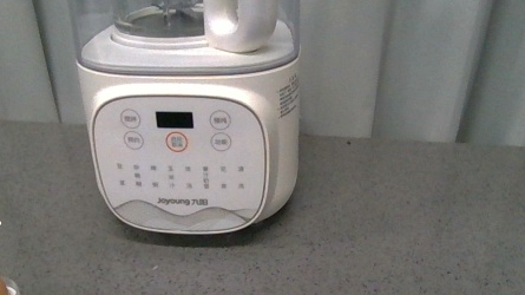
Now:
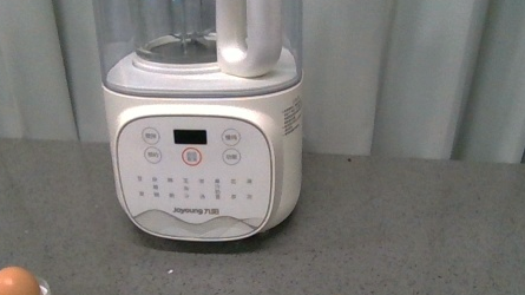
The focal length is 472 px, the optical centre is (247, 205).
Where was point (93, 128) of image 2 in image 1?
[75, 108]
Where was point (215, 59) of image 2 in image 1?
[202, 32]
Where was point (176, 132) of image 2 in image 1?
[159, 115]
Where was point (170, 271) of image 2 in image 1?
[155, 268]
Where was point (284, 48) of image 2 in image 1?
[280, 21]
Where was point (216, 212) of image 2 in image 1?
[205, 203]
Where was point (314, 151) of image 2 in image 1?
[311, 133]
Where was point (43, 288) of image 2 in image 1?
[11, 290]
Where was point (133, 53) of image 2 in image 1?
[112, 26]
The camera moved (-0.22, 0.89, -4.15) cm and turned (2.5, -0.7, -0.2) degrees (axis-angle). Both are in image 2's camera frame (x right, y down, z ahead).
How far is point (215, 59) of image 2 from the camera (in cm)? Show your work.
Match in image 1: (202, 32)
Lens distortion: small
Corrected for the turn = (202, 32) rotated by (-2.5, 0.7, 0.2) degrees = (209, 55)
Shift in x = 209 - 215 = -6 px, too small to triangulate
Depth by eye ≈ 44.2 cm
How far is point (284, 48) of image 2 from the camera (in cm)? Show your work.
Match in image 1: (280, 21)
Lens distortion: small
Corrected for the turn = (280, 21) rotated by (-2.5, 0.7, 0.2) degrees = (286, 44)
Shift in y = 44 - 48 = -4 px, too small to triangulate
Depth by eye ≈ 41.4 cm
